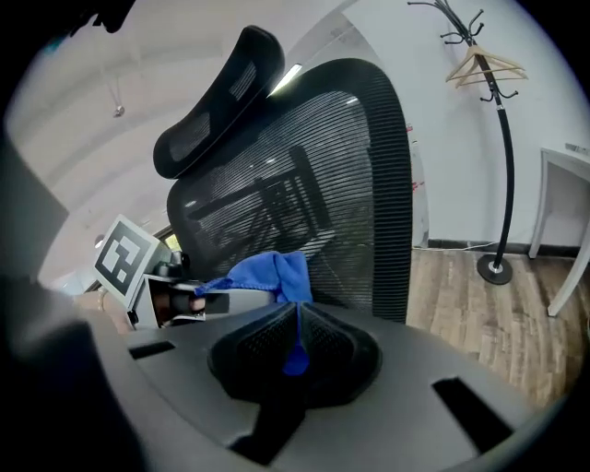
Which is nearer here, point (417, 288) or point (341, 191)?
point (341, 191)

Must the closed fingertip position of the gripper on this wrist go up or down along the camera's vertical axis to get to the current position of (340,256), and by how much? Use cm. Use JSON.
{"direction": "up", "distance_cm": 2.4}

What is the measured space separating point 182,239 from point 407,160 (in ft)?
1.527

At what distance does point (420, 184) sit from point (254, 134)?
149.7 cm

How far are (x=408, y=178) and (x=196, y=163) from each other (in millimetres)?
357

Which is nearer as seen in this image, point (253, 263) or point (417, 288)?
point (253, 263)

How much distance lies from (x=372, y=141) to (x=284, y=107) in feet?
0.425

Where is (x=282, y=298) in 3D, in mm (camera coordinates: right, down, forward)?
(-18, 69, 143)

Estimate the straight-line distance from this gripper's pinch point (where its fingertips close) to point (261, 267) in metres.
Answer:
0.058

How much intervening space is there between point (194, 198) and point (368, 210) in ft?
1.106

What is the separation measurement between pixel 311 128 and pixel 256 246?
198mm

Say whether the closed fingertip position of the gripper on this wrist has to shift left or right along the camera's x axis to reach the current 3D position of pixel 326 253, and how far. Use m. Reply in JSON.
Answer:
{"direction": "right", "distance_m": 0.045}

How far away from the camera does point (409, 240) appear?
13.1cm

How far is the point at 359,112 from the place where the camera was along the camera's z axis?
12.1cm

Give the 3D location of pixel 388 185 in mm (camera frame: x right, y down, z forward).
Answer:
(95, -52, 129)

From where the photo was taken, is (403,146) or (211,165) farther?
(211,165)

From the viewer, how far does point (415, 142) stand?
1.406m

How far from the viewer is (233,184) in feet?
0.737

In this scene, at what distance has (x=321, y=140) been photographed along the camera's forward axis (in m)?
0.153

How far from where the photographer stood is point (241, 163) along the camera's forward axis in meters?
0.207

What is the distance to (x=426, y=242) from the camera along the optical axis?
1.017 m

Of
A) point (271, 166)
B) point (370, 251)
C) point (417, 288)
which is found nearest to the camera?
point (370, 251)

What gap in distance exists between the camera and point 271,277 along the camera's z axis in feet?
0.483

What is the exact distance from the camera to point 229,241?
26.2 cm

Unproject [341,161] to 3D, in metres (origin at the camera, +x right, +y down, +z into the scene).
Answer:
(0.051, -0.087, 0.152)

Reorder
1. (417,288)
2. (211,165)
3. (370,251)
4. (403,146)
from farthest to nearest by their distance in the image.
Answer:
1. (417,288)
2. (211,165)
3. (370,251)
4. (403,146)

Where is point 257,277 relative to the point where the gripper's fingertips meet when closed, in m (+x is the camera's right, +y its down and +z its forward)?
(-0.038, -0.006, 0.039)
